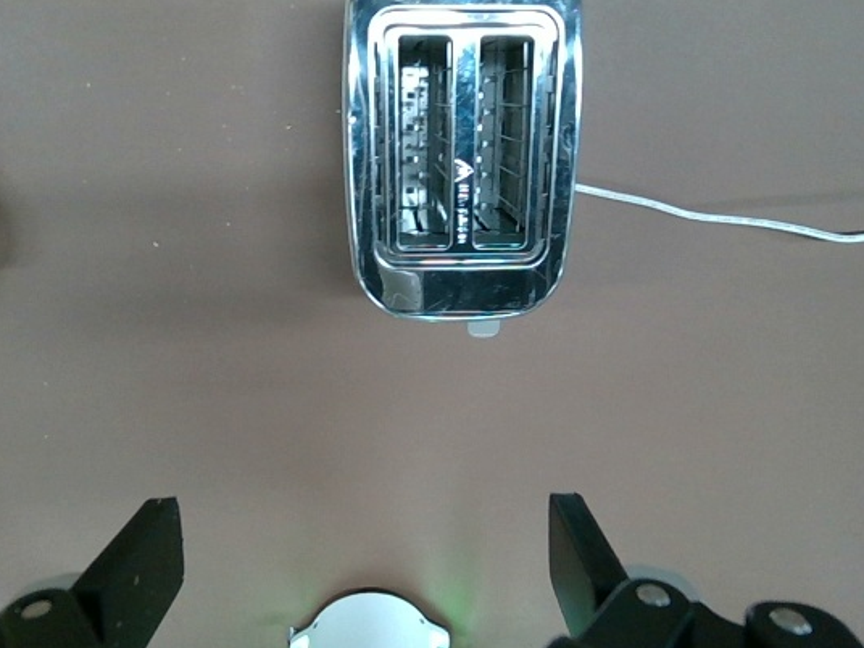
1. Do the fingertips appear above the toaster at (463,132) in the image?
no
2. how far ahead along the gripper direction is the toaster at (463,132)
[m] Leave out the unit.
0.262
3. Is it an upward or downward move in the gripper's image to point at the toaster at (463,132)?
up
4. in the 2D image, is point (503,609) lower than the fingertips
yes
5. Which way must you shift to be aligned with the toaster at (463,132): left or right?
right
